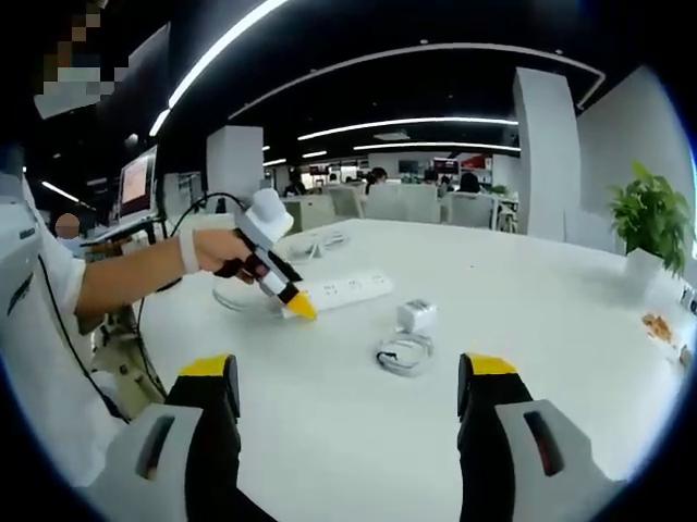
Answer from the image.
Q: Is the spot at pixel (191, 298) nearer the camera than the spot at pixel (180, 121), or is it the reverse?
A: the spot at pixel (191, 298)
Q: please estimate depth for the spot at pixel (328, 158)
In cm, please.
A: about 527 cm
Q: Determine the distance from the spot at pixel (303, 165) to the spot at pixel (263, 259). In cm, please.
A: about 558 cm
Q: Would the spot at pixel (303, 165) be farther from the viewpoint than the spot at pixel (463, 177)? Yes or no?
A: yes
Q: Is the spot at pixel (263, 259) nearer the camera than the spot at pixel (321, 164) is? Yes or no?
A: yes
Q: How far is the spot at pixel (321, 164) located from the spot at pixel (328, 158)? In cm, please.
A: about 24 cm
